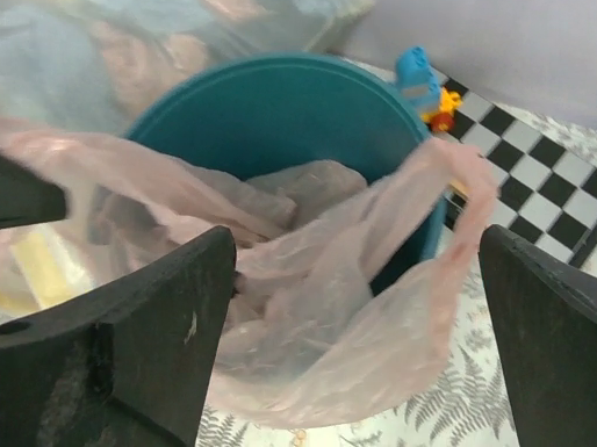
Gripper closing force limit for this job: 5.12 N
> Which way is the bag located at (350, 285) from the fingertips, left or right, and how far? Measure in millimeters. A rough figure will do.
4 mm left.
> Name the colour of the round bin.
Dark teal
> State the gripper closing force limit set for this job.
5.12 N
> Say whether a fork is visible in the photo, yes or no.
No, there is no fork in view.
> Along the line the hand is pointing, how far ahead of the fingertips does the bag located at (350, 285) lie? Measure in millimeters. A rough figure will do.
42 mm.
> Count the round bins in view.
There is one round bin.
